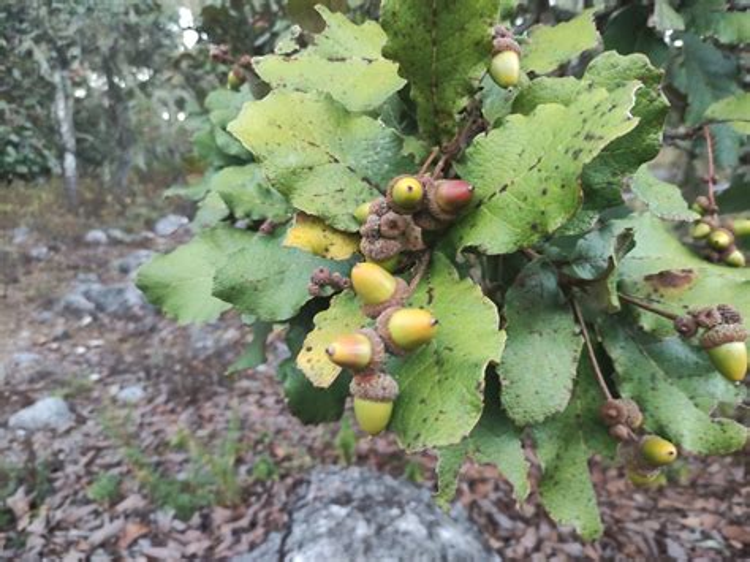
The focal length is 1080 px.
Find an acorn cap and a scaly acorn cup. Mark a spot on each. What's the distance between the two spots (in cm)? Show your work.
Acorn cap: at (374, 387), depth ≈ 37.0 cm
Scaly acorn cup: at (405, 328), depth ≈ 35.9 cm
Offset in the image plane ≈ 2.3 cm
Depth offset = 37.0 - 35.9 = 1.1 cm
Total distance = √(offset in the image plane² + depth offset²) = √(2.3² + 1.1²) = 2.5 cm
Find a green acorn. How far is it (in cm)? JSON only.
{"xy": [374, 401], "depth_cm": 37.2}
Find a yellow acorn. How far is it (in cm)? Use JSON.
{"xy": [356, 350], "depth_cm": 35.8}
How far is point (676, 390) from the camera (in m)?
0.448
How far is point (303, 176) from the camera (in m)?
0.399
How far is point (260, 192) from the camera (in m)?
0.511
